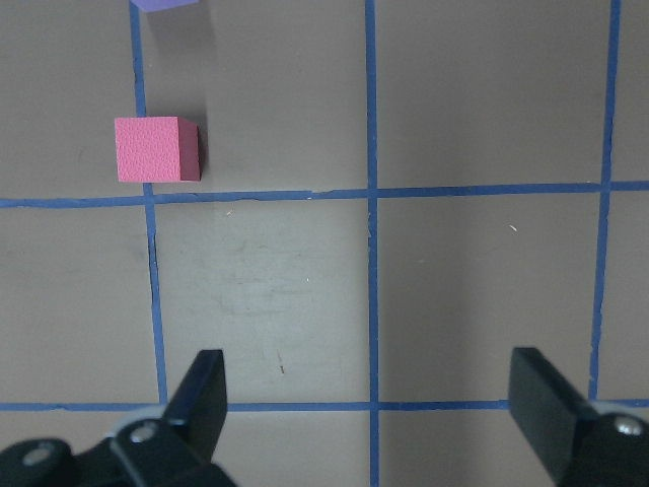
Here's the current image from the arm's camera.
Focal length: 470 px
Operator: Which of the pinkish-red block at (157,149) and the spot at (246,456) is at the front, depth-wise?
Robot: The pinkish-red block at (157,149) is closest.
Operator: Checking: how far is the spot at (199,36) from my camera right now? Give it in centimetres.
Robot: I'd estimate 48.2 centimeters.
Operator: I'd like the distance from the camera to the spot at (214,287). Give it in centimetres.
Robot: Roughly 52.0 centimeters.
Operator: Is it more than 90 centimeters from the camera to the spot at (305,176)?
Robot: Nope.
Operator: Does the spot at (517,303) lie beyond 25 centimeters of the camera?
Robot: Yep.
